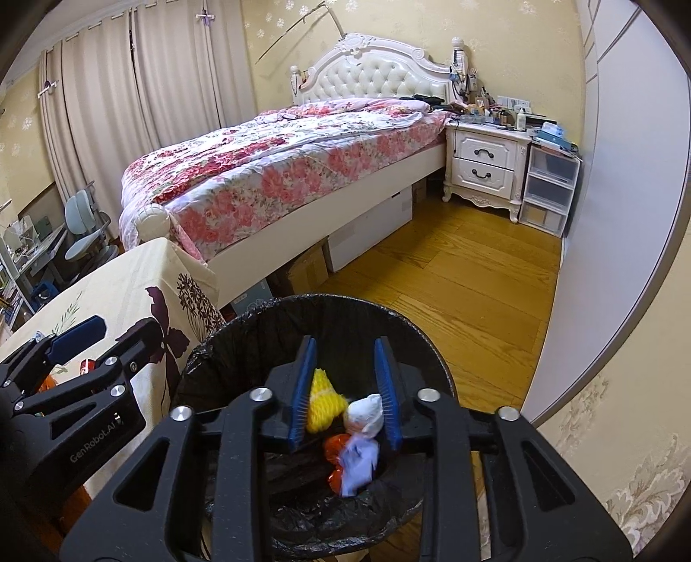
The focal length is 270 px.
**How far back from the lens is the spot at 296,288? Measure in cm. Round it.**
106 cm

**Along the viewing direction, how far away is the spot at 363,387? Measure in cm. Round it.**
29 cm

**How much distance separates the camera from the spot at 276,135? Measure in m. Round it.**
0.92 m

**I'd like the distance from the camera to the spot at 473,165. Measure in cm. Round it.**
140 cm

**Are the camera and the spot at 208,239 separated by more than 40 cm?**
yep

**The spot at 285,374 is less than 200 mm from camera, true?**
yep

